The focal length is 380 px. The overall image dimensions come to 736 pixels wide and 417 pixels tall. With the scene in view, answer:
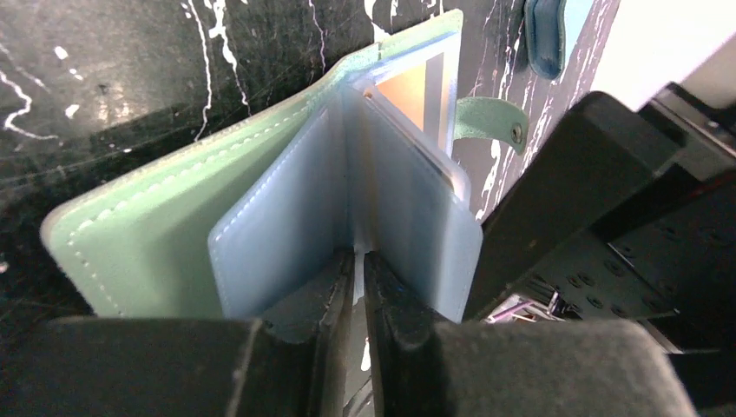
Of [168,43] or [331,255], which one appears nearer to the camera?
[168,43]

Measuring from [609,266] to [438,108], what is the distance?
83 mm

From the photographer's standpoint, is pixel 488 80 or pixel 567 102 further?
pixel 567 102

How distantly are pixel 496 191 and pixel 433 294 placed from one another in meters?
0.238

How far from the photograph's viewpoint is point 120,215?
0.073 metres

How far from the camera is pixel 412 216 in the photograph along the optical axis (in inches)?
3.90

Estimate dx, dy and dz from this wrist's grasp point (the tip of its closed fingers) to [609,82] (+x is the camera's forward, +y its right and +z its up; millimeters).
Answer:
(392, 365, 207)

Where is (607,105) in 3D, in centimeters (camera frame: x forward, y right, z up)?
(8.1, 5.4, 2.3)

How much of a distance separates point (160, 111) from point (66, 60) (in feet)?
0.057

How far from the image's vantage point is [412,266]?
0.348 feet

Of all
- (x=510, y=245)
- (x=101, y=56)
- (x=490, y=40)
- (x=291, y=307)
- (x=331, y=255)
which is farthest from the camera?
(x=490, y=40)

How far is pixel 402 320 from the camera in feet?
0.258

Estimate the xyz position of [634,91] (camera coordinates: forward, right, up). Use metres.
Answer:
(0.531, 0.392, 0.173)

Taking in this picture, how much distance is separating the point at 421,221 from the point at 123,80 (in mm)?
70

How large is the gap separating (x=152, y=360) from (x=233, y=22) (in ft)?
0.244

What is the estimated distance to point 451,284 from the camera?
96 mm

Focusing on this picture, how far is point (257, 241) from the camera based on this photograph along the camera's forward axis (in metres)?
0.091

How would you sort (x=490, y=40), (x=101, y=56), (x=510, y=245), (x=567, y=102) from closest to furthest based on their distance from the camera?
(x=101, y=56) < (x=510, y=245) < (x=490, y=40) < (x=567, y=102)

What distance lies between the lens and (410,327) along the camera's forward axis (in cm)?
7.4

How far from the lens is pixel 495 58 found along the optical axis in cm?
20.9

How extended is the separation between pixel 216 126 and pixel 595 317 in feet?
0.491

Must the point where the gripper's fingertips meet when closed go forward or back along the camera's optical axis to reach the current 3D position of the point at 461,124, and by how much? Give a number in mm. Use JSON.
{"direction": "forward", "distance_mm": 31}

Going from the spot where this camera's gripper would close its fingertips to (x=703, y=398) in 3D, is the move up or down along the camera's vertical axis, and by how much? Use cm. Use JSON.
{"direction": "down", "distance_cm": 2.8}

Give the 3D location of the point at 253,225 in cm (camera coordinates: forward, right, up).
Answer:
(8.8, -2.5, -0.3)

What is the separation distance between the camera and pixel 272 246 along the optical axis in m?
0.098

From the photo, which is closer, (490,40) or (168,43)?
(168,43)

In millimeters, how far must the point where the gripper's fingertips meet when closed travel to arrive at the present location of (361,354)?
83
